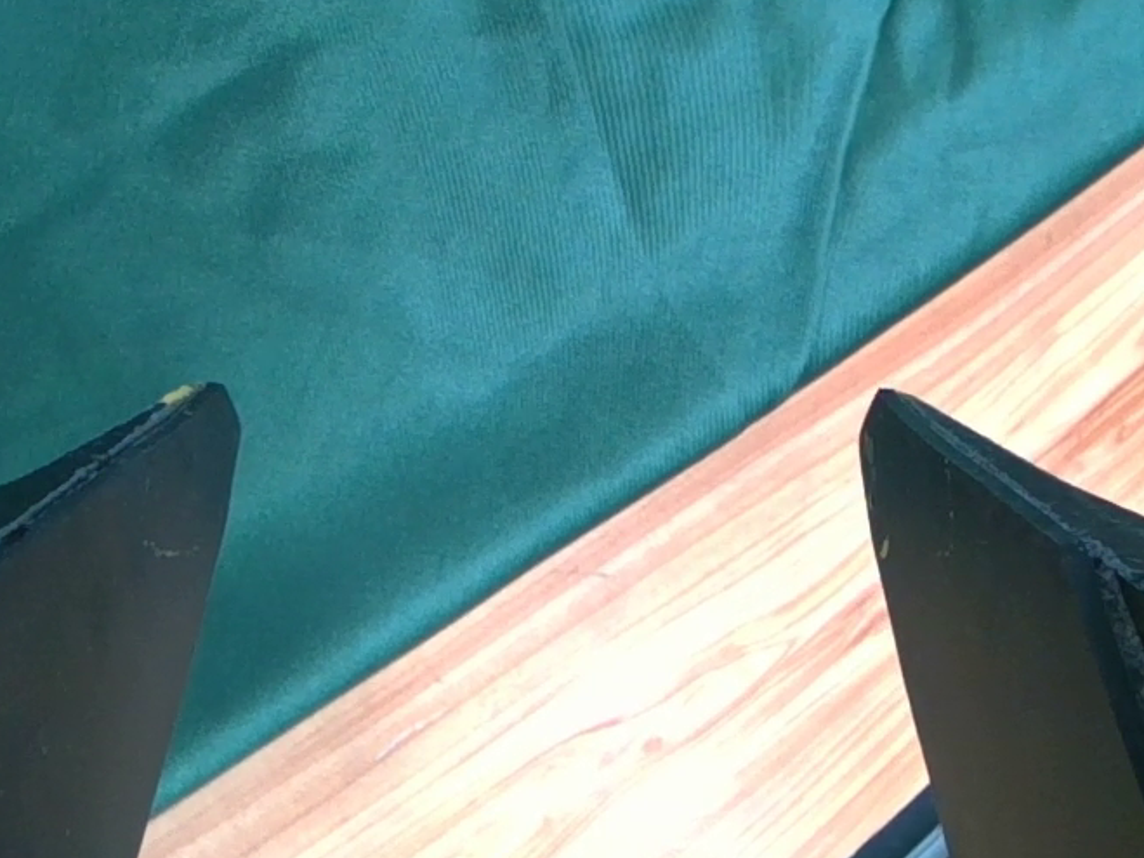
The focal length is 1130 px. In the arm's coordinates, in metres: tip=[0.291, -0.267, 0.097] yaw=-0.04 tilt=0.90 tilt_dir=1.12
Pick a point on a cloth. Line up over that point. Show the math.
Cloth: pixel (417, 37)
Going straight down, the gripper lands at: (357, 342)
Offset right in the image ≈ 0.013 m
Offset up in the image ≈ 0.061 m
Image right, in the arm's axes = (cos(yaw), sin(yaw)) = (cos(-0.04), sin(-0.04)) = (0.999, -0.040)
Image up, in the arm's axes = (-sin(yaw), cos(yaw)) = (0.040, 0.999)
Move = offset right × image right + offset up × image up = 0.013 × (0.999, -0.040) + 0.061 × (0.040, 0.999) = (0.015, 0.060) m
New position = tip + move = (0.291, -0.267) + (0.015, 0.060) = (0.306, -0.207) m
Distance to move = √(0.015² + 0.060²) = 0.062 m
Lined up before the move (within 0.02 m)? 0.062 ≥ 0.02, so no
